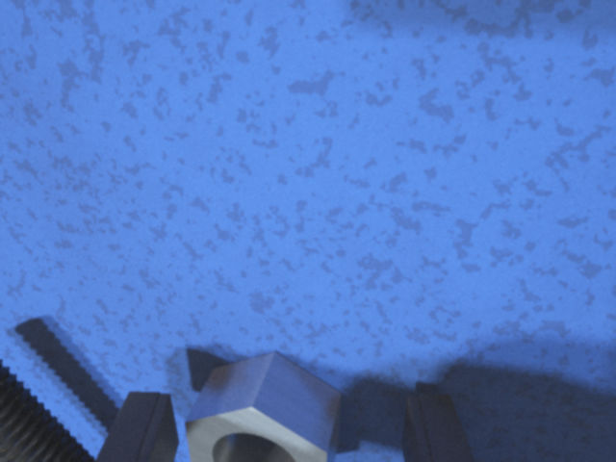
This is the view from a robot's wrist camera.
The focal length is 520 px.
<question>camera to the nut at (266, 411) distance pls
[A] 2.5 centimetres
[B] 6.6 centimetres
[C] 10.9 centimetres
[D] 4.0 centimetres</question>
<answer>C</answer>
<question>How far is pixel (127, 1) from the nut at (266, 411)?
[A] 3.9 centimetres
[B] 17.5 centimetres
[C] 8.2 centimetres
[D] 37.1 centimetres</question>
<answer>C</answer>
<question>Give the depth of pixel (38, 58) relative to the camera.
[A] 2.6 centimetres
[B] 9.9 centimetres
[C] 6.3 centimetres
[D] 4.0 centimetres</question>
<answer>B</answer>
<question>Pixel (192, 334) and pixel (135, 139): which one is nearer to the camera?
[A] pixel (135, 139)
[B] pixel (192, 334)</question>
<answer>A</answer>
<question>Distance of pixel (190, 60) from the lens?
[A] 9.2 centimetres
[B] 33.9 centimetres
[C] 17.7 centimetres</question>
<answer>A</answer>
